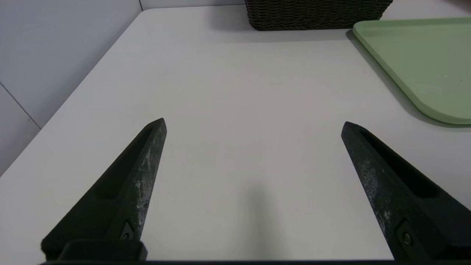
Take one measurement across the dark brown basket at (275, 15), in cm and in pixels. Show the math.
Real size ≈ 23.6 cm
Edge pixels: (248, 15), (381, 15)
Size in the image = 381 - 248 = 133 px
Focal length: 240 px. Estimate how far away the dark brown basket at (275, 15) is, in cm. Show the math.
Depth = focal length × real size / size in the image = 240 × 23.6 / 133 = 42.6 cm
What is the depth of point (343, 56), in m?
0.36
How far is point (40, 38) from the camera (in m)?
0.29
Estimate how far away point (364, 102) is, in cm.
27.9
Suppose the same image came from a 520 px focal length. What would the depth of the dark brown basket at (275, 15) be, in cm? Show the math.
Depth = focal length × real size / size in the image = 520 × 23.6 / 133 = 92.3 cm
